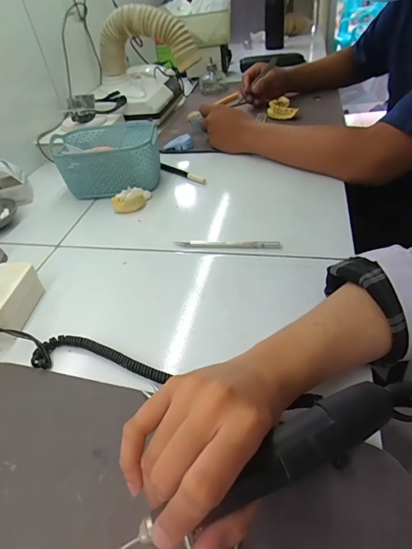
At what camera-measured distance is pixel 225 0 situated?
3.199 feet

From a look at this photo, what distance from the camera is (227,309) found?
0.370m

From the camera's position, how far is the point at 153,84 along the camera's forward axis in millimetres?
896

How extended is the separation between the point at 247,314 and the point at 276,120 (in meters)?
0.562

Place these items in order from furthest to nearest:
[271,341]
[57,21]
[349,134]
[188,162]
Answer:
[57,21] > [188,162] > [349,134] > [271,341]

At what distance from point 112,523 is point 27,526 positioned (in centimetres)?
6.1

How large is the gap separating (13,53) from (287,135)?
559 mm

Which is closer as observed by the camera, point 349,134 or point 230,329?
point 230,329

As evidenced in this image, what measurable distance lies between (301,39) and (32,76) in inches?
41.93

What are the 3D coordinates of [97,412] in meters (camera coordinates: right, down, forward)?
(-0.094, 0.119, 0.303)

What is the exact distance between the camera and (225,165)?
25.22 inches

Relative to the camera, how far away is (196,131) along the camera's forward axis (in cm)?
75.6

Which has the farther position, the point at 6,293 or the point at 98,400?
the point at 6,293

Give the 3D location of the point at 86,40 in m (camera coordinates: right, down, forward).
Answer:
(-0.288, -0.561, 0.845)

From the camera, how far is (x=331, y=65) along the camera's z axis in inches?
33.00

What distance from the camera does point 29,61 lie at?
0.705 m

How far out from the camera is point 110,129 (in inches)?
24.24

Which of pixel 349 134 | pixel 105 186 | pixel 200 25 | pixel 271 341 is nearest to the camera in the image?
pixel 271 341

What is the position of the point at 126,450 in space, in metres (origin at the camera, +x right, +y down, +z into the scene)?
(-0.045, 0.099, 0.197)

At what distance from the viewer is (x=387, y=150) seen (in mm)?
485

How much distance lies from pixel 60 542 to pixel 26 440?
0.283 ft

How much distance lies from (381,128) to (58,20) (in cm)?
70.0

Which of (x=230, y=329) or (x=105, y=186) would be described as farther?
(x=105, y=186)
